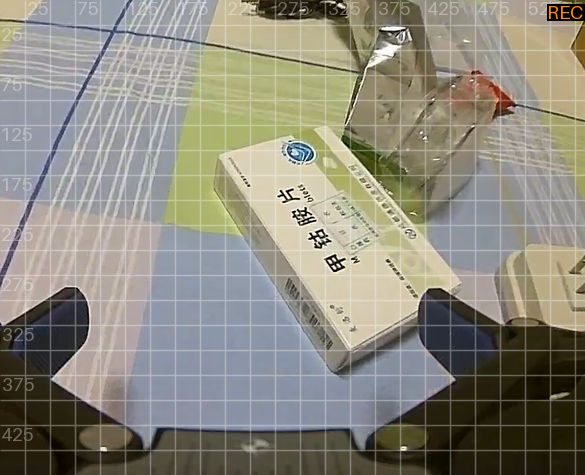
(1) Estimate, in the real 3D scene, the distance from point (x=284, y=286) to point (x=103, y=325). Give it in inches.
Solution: 3.3
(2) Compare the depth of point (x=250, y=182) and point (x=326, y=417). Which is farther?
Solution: point (x=250, y=182)
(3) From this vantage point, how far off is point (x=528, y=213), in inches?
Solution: 12.3
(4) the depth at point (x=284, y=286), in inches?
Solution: 9.2
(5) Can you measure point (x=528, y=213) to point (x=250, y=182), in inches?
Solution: 7.5
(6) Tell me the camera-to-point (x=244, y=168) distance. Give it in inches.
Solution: 9.9
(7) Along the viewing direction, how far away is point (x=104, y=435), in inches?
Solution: 2.5
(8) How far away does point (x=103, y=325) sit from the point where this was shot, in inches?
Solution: 8.4
